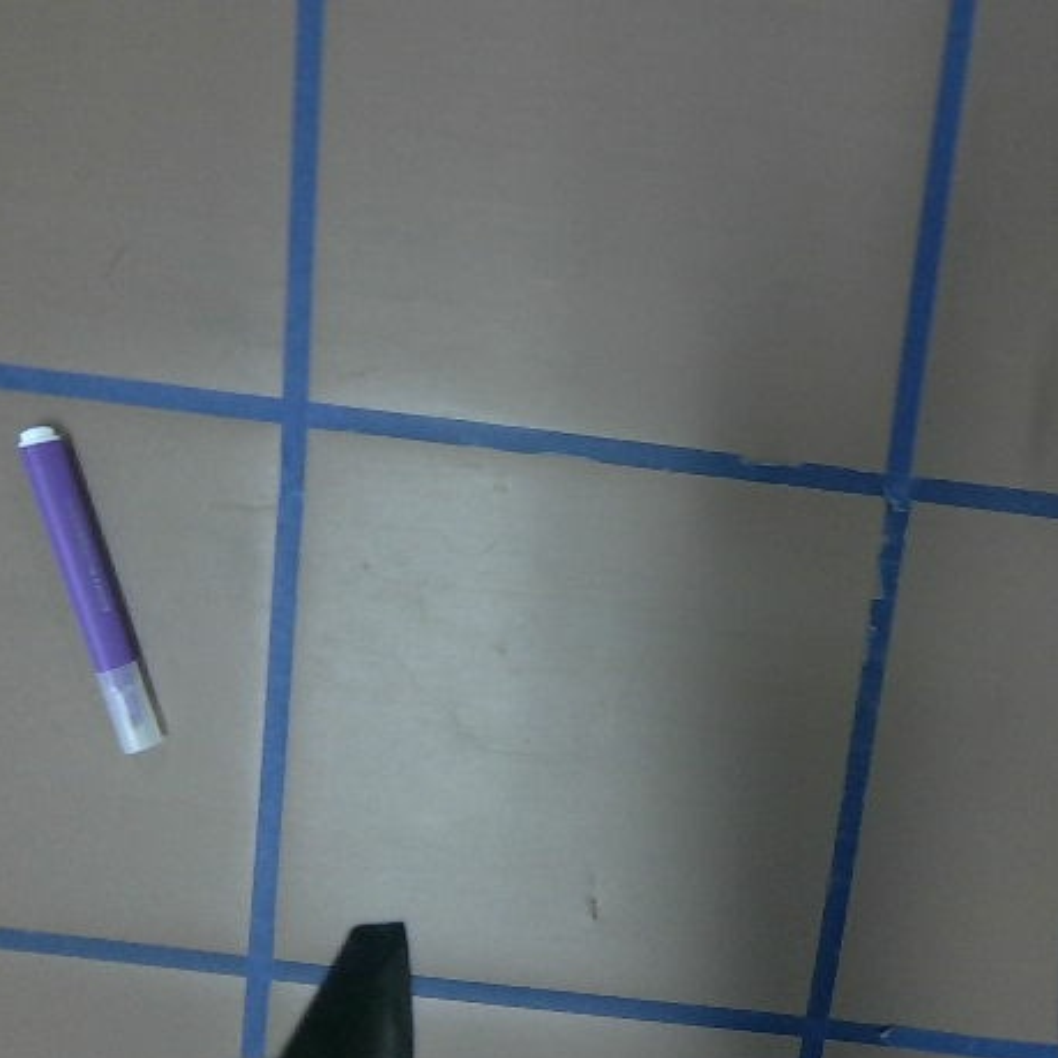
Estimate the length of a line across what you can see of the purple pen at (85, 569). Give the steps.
Actual size ≈ 13.4 cm
Edge pixels: (37, 428), (147, 748)
Apparent size = √((147 − 37)² + (748 − 428)²) = 338 px
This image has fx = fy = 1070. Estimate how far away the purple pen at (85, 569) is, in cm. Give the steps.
Distance from the camera = focal length × actual size ÷ apparent size = 1070 × 13.4 ÷ 338 = 42.4 cm
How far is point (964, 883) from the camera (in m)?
0.461
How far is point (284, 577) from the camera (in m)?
0.433
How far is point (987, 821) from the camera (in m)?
0.456
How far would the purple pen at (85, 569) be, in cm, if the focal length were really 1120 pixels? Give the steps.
Distance from the camera = focal length × actual size ÷ apparent size = 1120 × 13.4 ÷ 338 = 44.4 cm
